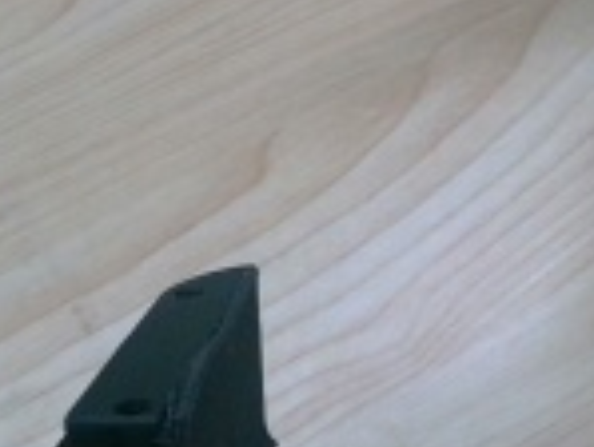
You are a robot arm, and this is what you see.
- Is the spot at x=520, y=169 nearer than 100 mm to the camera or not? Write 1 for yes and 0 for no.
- 0
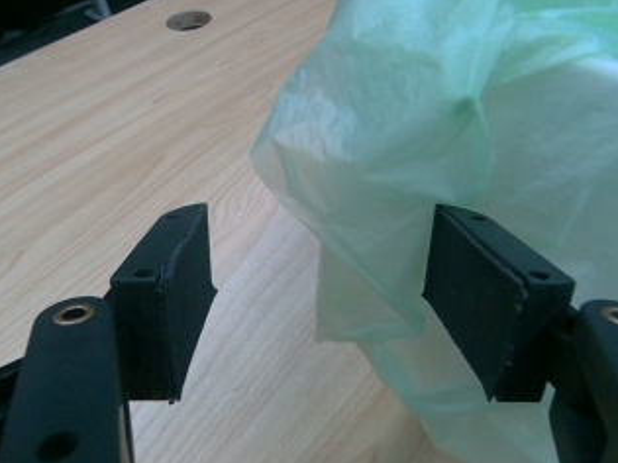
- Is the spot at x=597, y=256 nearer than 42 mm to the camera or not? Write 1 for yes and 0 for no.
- 0
